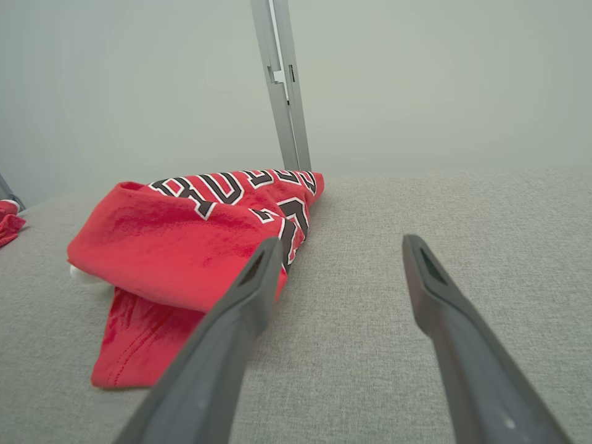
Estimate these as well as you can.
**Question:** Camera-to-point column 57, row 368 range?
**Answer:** About 243 millimetres.

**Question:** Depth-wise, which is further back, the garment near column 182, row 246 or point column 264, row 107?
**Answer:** Point column 264, row 107, it's more distant.

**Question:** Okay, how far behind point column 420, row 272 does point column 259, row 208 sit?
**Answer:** It's 179 millimetres deeper.

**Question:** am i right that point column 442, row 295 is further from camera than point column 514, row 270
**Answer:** no

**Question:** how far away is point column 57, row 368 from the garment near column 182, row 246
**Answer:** About 139 millimetres, straight-line.

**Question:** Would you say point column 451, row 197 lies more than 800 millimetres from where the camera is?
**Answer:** no

